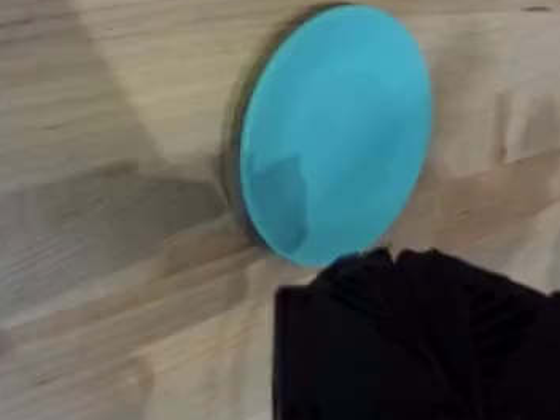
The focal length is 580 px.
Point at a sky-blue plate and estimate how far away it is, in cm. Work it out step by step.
Pixel: (338, 116)
Edge pixels: (293, 262), (377, 10)
Span in pixels = sqrt((377 - 293)^2 + (262 - 10)^2) = 266 px
True span ≈ 11.4 cm
Distance from the camera = focal length * true span / span in pixels = 580 * 11.4 / 266 = 24.9 cm
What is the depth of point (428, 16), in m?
0.28
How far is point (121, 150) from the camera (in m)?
0.20
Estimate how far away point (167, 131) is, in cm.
21.1
